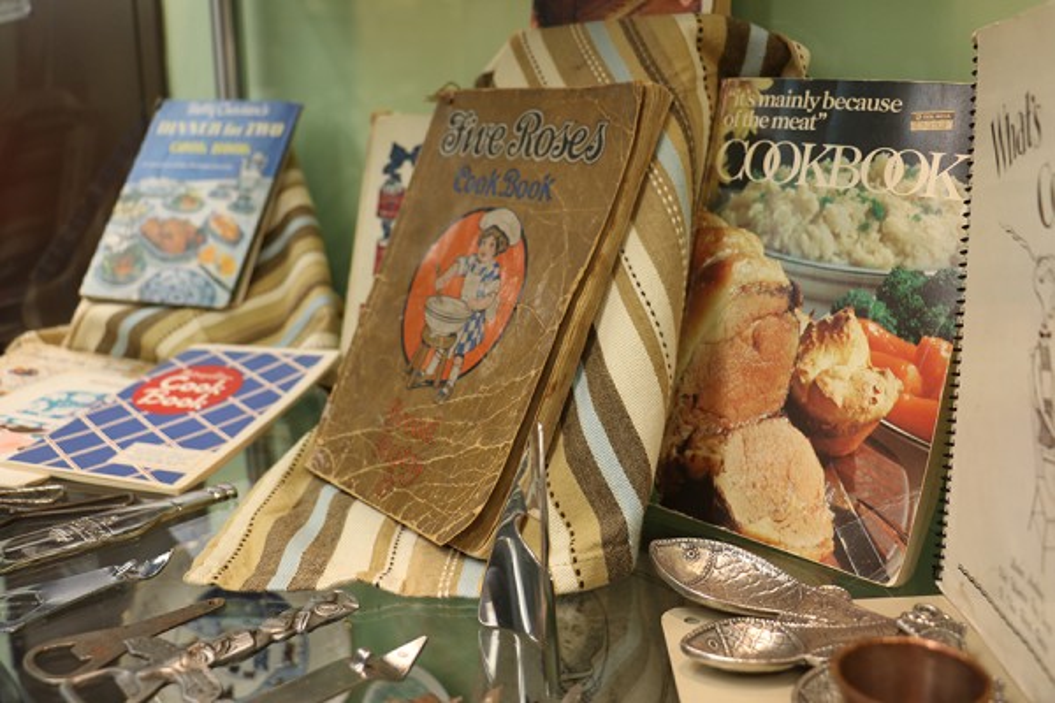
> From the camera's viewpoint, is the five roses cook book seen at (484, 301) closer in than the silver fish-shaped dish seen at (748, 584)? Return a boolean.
False
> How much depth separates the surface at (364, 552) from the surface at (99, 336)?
The surface at (99, 336) sits 327 mm further back.
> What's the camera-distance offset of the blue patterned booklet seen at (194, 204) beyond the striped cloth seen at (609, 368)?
Roughly 355 mm farther from the camera.
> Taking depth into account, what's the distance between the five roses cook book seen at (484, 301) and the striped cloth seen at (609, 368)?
Close to 93 mm.
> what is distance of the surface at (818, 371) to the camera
It's about 899 mm away.
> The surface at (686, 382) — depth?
Maybe 943 mm.
